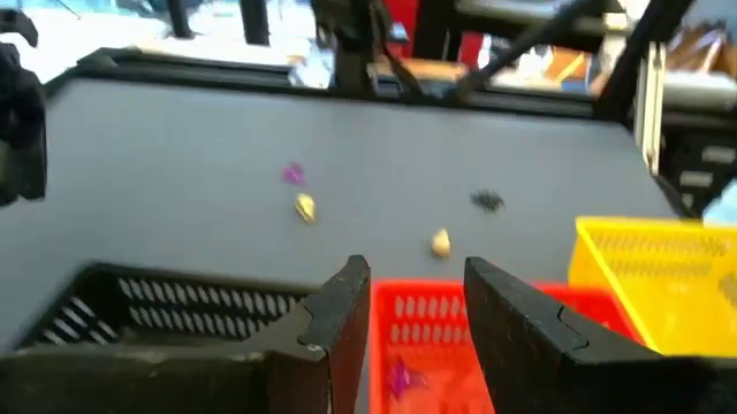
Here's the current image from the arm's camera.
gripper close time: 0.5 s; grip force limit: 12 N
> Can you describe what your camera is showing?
My gripper's dark fingers are over a grey table with a few small objects on it, along with black, red and yellow plastic baskets, and there is a cluttered background behind.
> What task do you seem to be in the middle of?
I seem to be sorting small objects from the table into plastic baskets.
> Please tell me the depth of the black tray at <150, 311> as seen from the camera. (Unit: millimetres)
233
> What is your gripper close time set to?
0.5 s
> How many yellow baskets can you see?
One yellow basket
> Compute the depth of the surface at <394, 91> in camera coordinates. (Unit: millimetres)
512
